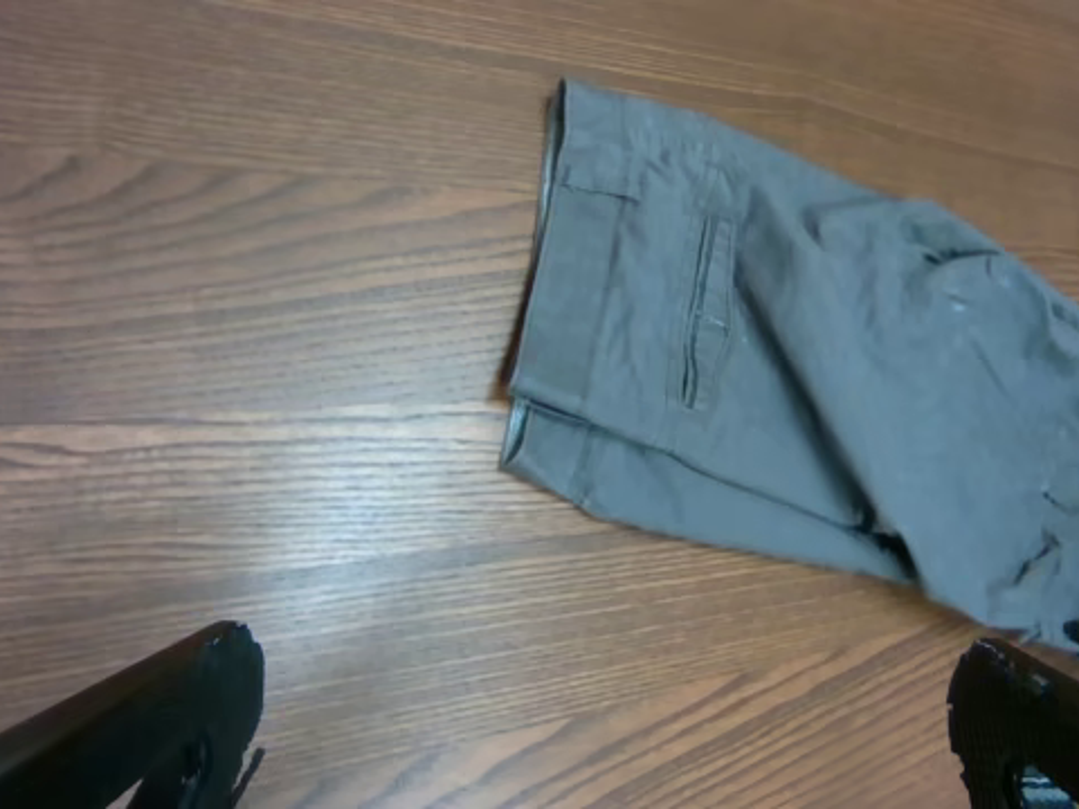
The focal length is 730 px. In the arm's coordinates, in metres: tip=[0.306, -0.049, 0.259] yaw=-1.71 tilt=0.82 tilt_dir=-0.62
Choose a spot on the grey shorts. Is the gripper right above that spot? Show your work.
Grey shorts: pixel (817, 392)
Where the gripper would land: (343, 610)
Error right in the image: about 0.271 m
Error up in the image: about 0.133 m
Image right, in the arm's axes = (cos(yaw), sin(yaw)) = (cos(-1.71), sin(-1.71)) = (-0.139, -0.990)
Image up, in the arm's axes = (-sin(yaw), cos(yaw)) = (0.990, -0.139)
Move = error right * image right + error up * image up = 0.271 * (-0.139, -0.990) + 0.133 * (0.990, -0.139) = (0.094, -0.287) m
Target = tip + move = (0.306, -0.049) + (0.094, -0.287) = (0.400, -0.336) m
Length of the move = sqrt(0.094^2 + (-0.287)^2) = 0.302 m
Lined up (within 0.02 m)? 0.302 >= 0.02, so no
